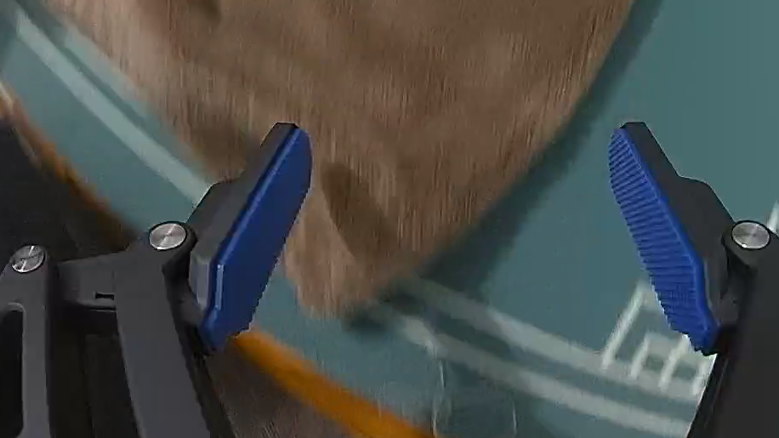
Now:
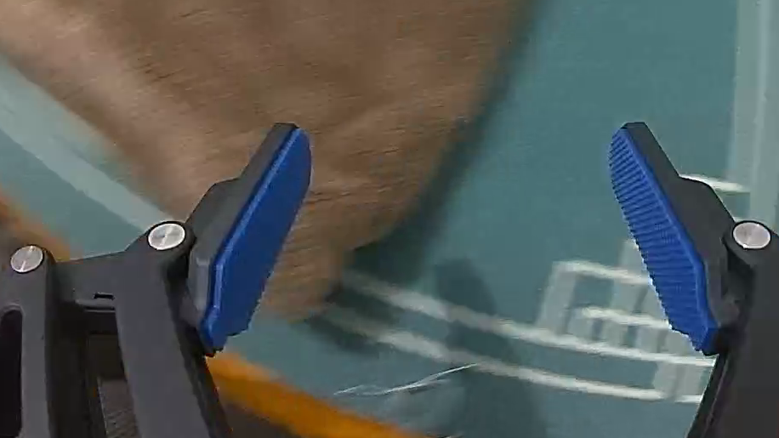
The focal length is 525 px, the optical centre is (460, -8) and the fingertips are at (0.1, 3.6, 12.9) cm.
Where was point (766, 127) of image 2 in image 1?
out of view
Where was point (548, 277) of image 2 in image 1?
[626, 306]
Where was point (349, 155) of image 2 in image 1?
[419, 153]
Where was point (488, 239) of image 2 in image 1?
[563, 258]
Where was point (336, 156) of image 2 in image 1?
[404, 153]
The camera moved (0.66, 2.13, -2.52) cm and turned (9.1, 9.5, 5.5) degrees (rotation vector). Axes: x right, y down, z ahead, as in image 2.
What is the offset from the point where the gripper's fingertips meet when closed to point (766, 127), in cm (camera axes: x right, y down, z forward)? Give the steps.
Same point in image 1: out of view, so can't triangulate
Estimated depth ≈ 18.0 cm
Right of the camera ≈ 12.3 cm
Down from the camera ≈ 5.4 cm
Offset = (right, down, depth) - fingertips = (12.3, 5.4, 18.0) - (0.1, 3.6, 12.9) = (12.2, 1.8, 5.1) cm
Between the fingers? no
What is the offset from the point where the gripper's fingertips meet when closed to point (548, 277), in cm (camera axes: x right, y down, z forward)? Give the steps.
Same point in image 1: (626, 306)
Lens distortion: too large to triangulate
Estimated depth ≈ 15.4 cm
Right of the camera ≈ 2.9 cm
Down from the camera ≈ 9.4 cm
Offset = (right, down, depth) - fingertips = (2.9, 9.4, 15.4) - (0.1, 3.6, 12.9) = (2.8, 5.8, 2.5) cm
Between the fingers? no
